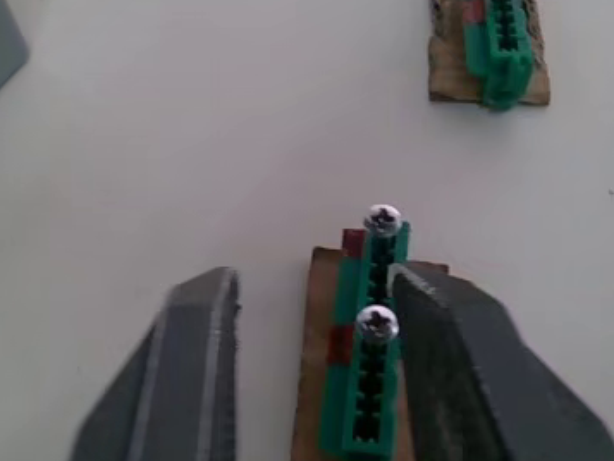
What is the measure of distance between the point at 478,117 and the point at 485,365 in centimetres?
10.2

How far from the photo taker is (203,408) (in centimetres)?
6.6

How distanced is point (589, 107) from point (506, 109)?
2.0 centimetres

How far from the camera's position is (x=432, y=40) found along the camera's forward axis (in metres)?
0.17

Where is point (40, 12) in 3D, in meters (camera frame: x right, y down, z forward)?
(-0.073, -0.060, 0.181)

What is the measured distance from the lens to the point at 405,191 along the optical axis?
0.15m

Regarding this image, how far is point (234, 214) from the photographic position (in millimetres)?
150

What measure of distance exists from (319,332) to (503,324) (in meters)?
0.06

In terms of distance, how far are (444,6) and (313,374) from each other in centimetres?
10.1

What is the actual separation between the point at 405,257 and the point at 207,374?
68 mm

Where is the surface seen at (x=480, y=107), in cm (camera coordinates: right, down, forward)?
(4.1, -2.9, 16.2)

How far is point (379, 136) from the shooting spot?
160 mm

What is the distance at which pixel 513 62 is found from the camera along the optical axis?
14.9cm

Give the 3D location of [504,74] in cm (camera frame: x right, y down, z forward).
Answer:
(4.4, -3.5, 15.3)

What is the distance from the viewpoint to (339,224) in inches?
5.87

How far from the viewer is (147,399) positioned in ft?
0.22

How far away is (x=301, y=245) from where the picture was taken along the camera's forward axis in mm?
147

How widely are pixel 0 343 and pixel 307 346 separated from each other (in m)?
0.07
